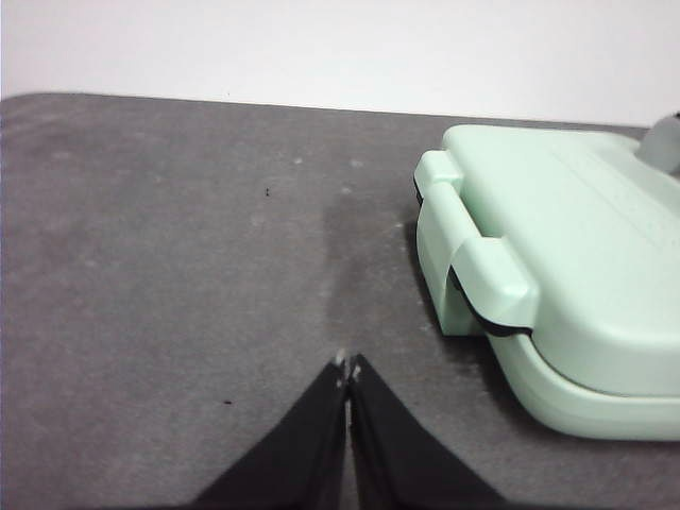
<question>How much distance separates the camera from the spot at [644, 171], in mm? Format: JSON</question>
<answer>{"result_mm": 332}</answer>
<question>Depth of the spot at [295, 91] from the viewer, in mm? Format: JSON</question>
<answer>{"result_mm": 675}</answer>
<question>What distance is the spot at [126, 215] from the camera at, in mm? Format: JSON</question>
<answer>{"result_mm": 399}</answer>
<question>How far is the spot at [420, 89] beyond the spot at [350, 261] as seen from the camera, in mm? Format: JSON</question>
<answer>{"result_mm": 320}</answer>
